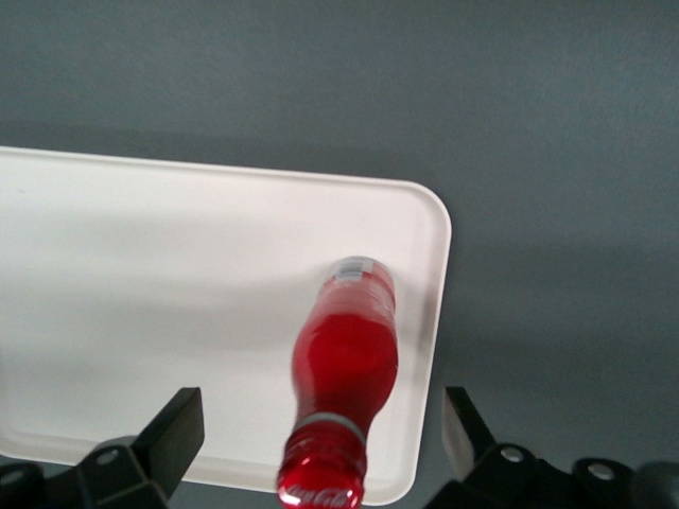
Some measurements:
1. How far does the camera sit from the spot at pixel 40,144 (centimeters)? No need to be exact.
Approximately 30cm
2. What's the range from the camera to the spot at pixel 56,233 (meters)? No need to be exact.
Approximately 0.31m
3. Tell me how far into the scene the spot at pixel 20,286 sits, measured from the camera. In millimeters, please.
Approximately 327mm
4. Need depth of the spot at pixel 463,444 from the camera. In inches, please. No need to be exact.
Approximately 4in
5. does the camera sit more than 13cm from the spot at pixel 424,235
Yes
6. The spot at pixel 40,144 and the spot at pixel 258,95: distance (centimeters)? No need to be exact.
Approximately 17cm
